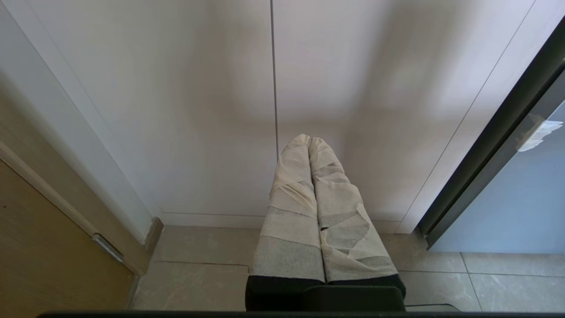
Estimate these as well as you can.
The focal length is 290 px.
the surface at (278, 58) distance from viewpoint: 60.1 centimeters
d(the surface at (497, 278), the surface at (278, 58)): 113.5 centimeters
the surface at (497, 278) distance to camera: 106.2 centimeters
